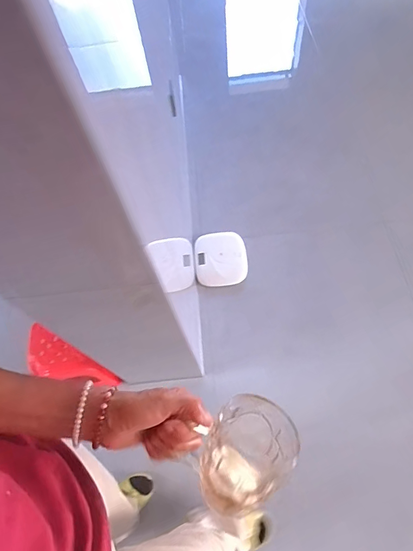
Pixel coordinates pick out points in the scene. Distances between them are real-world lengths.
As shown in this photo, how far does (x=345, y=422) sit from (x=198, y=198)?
1.196 meters

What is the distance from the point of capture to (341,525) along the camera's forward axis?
113.7 centimetres

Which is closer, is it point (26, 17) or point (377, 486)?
point (26, 17)

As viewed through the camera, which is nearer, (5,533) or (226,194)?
(5,533)

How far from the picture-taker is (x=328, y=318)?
1.330 m

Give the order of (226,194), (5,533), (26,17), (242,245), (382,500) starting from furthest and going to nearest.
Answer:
1. (226,194)
2. (242,245)
3. (382,500)
4. (26,17)
5. (5,533)

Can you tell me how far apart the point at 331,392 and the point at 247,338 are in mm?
345

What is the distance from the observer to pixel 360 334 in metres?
1.311

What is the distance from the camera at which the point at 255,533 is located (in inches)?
41.86

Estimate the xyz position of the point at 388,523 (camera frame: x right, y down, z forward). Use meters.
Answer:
(0.553, 0.747, 1.121)

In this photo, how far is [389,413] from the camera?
4.026 ft

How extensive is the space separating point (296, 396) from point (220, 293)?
18.06 inches

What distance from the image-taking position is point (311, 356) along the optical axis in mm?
1315

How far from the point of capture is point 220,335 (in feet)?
4.485

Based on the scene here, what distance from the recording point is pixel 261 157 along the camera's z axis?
1.855m

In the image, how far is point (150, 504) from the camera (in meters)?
1.137

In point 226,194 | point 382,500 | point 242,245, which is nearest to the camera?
point 382,500

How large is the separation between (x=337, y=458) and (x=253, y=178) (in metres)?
1.290

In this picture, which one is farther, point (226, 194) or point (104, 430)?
point (226, 194)

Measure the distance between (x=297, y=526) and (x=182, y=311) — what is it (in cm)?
77.9

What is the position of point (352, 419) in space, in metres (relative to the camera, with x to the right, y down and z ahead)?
(0.498, 0.489, 1.252)

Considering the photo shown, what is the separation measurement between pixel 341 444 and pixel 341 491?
0.433 feet

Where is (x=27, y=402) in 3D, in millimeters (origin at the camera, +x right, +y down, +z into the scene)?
(-162, 115, 345)
